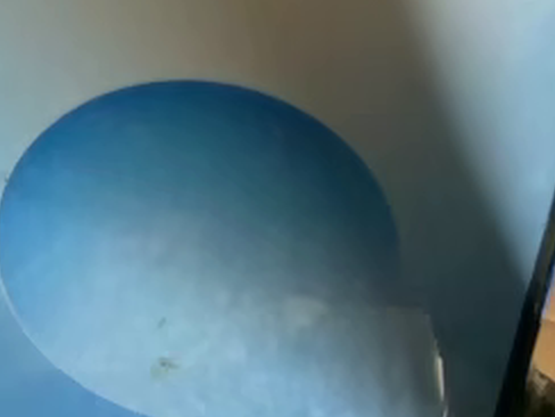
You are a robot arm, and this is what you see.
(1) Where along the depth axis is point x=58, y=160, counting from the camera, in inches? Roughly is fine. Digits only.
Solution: 3
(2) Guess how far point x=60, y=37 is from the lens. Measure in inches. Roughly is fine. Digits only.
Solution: 3
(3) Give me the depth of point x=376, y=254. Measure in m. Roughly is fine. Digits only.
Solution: 0.08
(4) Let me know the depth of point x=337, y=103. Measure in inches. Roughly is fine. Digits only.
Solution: 3
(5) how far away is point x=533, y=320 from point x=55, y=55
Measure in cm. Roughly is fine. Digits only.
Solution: 6
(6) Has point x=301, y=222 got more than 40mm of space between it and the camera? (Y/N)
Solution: Y
